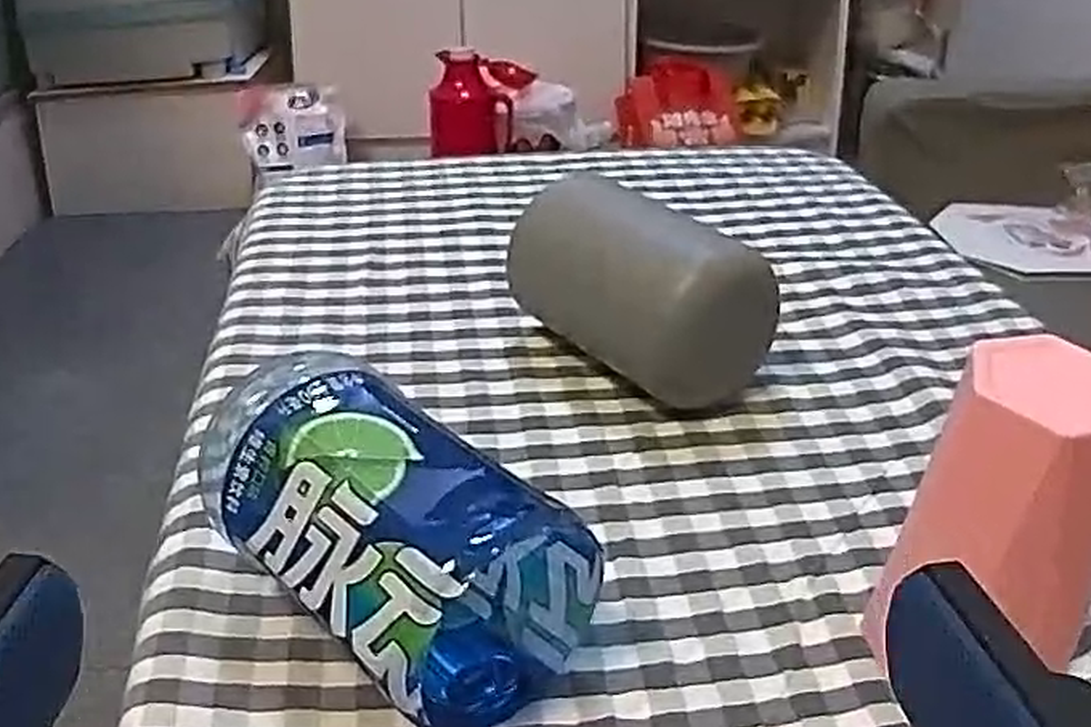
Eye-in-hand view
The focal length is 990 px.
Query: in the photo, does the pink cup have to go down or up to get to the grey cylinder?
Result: up
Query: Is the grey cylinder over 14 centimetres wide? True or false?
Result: False
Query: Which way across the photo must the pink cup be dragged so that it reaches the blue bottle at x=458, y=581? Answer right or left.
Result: left
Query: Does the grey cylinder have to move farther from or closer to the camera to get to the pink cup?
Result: closer
